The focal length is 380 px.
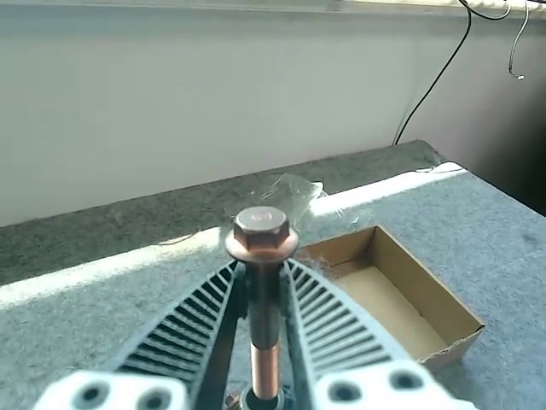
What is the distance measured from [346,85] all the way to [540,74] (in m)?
0.602

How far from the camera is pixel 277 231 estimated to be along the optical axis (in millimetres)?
105

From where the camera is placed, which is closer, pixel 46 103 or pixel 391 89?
pixel 46 103

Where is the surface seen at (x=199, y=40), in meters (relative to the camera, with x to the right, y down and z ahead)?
(-0.087, -0.192, 0.455)

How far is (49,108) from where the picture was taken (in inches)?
16.30

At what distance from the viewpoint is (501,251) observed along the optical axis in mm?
520

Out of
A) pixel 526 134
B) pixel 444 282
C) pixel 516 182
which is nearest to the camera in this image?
pixel 444 282

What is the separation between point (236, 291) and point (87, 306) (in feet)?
1.070

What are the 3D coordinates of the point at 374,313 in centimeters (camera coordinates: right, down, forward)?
(10.6, 11.5, 40.6)

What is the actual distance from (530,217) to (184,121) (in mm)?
539

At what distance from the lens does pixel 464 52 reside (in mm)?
714

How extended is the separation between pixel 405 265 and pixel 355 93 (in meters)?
0.326

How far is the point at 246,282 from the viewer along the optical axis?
4.55 inches

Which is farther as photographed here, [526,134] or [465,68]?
[526,134]

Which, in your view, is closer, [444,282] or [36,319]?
[36,319]

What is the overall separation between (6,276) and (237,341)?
0.251 meters

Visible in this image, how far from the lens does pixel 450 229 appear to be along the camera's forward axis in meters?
0.548

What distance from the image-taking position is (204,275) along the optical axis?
0.427 meters

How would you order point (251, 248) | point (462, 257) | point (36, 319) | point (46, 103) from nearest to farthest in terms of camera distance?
point (251, 248) < point (36, 319) < point (46, 103) < point (462, 257)

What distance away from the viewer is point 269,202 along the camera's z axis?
0.548 metres

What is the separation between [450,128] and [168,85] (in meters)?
0.625

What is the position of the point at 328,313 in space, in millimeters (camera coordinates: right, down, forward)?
(14, 28, 97)

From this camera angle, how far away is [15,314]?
36.1 cm
